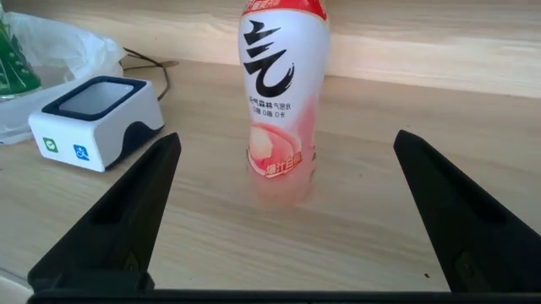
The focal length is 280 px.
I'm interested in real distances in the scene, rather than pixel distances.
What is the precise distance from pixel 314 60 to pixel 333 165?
0.513ft

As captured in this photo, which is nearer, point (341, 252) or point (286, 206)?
point (341, 252)

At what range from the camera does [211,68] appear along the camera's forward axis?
1.944 feet

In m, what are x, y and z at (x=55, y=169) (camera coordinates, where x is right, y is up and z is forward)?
(-0.247, -0.021, 0.317)

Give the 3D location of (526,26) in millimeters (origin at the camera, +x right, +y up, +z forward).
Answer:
(373, 181, 403)

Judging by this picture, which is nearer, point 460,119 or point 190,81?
point 460,119

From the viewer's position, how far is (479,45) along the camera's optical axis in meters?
0.43

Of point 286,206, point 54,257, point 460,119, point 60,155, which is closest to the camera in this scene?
point 54,257

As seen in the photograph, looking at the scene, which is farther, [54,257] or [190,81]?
[190,81]

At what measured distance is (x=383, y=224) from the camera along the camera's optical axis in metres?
0.25

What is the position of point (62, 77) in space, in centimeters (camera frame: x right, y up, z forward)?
(-39.9, 14.2, 52.8)

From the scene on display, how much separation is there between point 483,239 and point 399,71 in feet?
1.60

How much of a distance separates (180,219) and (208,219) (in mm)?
26

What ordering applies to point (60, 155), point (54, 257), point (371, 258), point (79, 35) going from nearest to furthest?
point (54, 257) < point (371, 258) < point (60, 155) < point (79, 35)

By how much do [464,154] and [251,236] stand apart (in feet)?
0.90

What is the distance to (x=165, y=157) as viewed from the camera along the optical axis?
10.3 centimetres

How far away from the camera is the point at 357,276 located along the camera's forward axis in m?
0.21

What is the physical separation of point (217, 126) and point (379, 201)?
0.23 meters

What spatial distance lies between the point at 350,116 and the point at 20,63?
21.09 inches

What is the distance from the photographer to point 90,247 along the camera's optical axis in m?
0.07

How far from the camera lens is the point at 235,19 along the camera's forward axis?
0.56 meters

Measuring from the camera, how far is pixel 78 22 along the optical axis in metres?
0.71

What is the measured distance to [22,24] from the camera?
486mm
